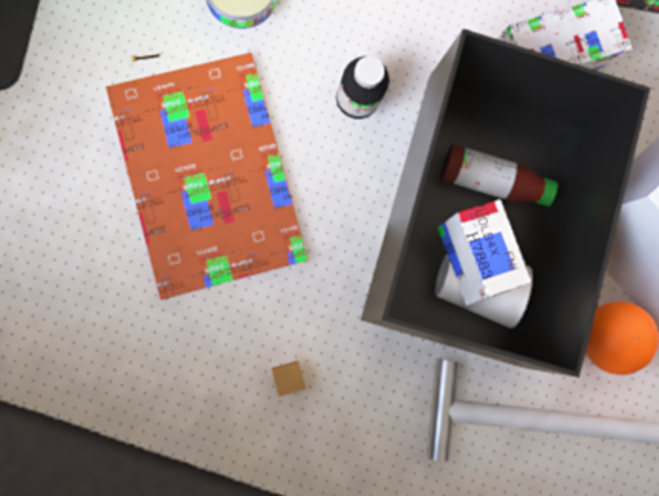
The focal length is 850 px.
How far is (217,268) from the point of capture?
0.95m

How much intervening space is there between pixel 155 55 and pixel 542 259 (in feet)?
1.67

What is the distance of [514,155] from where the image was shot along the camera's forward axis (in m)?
1.00

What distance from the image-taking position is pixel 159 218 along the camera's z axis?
0.95 metres

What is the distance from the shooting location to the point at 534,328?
3.205 feet

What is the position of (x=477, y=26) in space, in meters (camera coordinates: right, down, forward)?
(0.179, -0.266, 1.016)

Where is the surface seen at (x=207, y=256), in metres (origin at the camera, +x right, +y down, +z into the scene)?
(-0.137, 0.009, 0.952)

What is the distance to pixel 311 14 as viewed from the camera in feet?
3.28

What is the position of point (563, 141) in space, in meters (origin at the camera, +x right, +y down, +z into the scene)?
(0.280, -0.127, 1.010)

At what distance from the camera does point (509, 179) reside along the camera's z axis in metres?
0.96

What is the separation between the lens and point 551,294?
953 millimetres

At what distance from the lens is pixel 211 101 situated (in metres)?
0.97

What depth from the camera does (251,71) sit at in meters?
0.97
